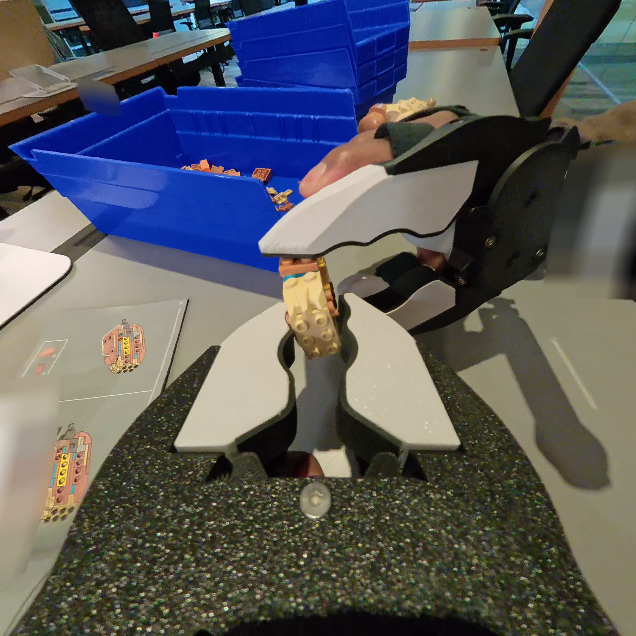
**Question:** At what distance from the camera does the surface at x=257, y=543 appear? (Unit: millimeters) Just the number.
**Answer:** 44

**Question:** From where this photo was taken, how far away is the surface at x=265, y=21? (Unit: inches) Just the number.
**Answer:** 18.7

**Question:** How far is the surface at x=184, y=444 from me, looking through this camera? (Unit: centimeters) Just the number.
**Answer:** 6.3

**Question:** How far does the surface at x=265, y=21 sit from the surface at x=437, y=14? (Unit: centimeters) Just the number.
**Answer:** 209.7

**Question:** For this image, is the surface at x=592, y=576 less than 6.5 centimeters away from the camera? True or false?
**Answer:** false

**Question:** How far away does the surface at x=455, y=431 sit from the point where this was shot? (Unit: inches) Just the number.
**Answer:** 2.6

